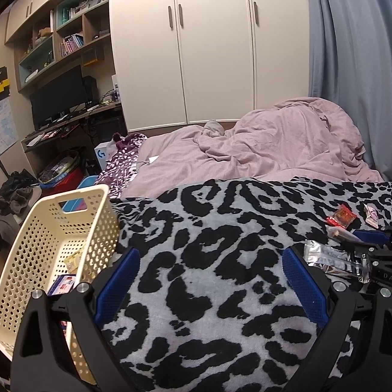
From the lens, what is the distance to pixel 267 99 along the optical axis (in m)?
1.03

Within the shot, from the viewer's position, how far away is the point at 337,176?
1.699 ft

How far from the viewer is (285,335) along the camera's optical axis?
123mm

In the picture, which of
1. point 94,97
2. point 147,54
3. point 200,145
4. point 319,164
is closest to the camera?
point 319,164

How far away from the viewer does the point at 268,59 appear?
33.80 inches

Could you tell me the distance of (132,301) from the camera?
172mm

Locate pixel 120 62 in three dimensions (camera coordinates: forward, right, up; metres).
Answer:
(0.925, -0.524, 0.887)

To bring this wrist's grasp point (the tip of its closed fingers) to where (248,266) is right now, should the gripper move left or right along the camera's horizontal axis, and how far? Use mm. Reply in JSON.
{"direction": "right", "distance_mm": 48}

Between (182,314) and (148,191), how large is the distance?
46.4 cm

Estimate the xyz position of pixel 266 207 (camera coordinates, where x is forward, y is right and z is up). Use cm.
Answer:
(26.3, 10.5, -1.7)

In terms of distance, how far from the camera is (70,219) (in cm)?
29.2

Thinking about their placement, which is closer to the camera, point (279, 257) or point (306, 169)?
point (279, 257)

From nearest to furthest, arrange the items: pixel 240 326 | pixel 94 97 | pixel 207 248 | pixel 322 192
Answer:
pixel 240 326 → pixel 207 248 → pixel 322 192 → pixel 94 97

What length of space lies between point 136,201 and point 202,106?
909 mm

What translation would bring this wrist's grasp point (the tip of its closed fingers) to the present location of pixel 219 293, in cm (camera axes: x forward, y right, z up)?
(4.2, 1.4, -6.5)

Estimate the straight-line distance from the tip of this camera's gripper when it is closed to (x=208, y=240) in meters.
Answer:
0.10

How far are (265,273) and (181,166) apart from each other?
21.22 inches

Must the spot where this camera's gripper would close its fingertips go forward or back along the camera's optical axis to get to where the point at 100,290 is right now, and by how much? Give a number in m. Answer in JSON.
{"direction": "back", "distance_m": 0.062}

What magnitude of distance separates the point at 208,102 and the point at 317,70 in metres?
0.78

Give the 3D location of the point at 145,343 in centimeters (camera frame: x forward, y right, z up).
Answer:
(13.4, -5.2, -14.3)

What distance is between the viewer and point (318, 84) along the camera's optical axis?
847 mm

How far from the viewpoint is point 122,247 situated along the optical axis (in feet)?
0.75

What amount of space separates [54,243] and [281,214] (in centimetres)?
42.6

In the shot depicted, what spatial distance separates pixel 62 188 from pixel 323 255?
1.72 m

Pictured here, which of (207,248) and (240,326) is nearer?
(240,326)

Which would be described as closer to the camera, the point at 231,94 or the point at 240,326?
the point at 240,326

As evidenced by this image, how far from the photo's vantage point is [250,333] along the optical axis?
0.13 meters
